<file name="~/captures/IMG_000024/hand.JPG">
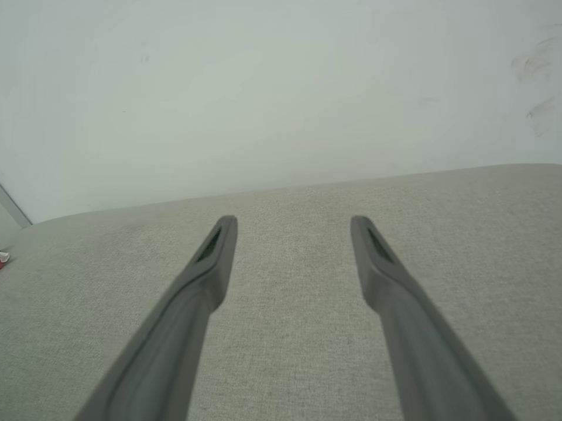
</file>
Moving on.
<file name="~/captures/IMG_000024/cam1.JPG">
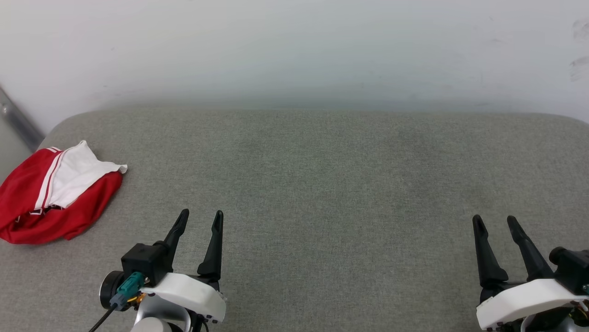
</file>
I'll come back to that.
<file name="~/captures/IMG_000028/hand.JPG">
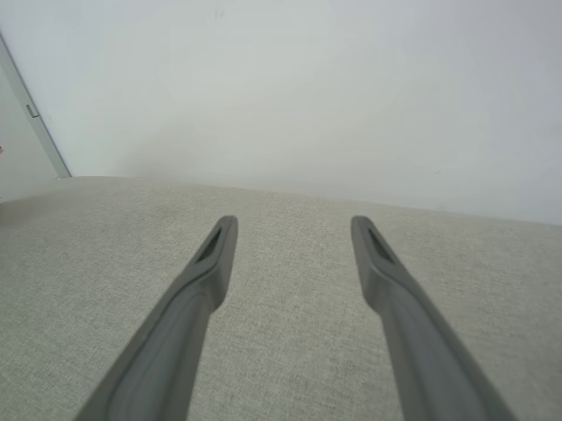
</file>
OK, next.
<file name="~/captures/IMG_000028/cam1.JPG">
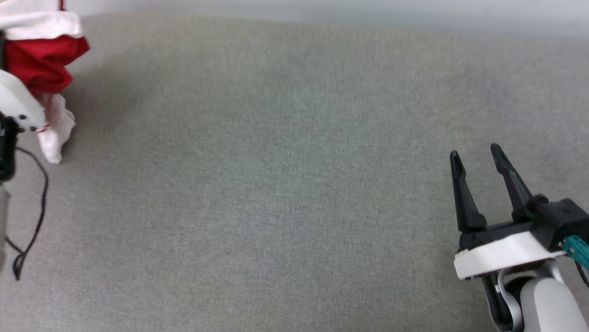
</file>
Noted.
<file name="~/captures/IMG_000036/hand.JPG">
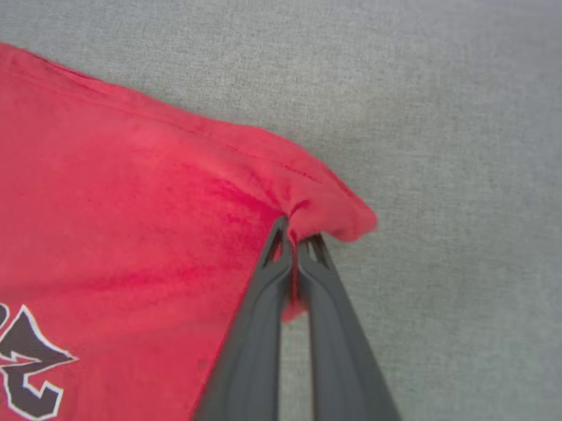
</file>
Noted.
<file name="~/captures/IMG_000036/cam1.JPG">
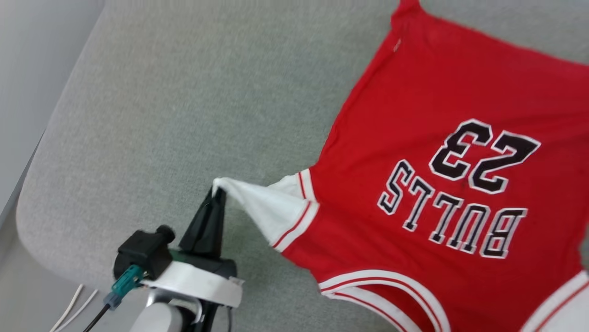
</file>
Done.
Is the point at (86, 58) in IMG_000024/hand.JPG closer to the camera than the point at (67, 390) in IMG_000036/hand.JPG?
No.
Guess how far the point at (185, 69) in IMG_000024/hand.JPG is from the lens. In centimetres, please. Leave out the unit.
58.4
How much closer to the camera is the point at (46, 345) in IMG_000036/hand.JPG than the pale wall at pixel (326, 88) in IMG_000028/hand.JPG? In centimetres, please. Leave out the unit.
31.5
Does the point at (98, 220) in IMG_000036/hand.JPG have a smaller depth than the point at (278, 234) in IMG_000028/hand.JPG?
Yes.
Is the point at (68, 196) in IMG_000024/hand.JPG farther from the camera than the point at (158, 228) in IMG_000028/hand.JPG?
Yes.
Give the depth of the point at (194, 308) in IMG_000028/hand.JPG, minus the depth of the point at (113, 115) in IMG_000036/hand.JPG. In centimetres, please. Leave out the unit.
-10.8
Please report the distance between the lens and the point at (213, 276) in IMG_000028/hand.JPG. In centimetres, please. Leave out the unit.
8.1
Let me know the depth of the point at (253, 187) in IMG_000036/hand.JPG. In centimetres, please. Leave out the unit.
16.7
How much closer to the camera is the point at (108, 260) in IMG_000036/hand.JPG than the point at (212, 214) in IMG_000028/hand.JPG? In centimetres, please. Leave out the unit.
19.8
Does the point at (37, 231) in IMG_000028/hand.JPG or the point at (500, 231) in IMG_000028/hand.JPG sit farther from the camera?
point at (37, 231) in IMG_000028/hand.JPG
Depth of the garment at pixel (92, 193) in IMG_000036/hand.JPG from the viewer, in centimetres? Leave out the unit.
17.7
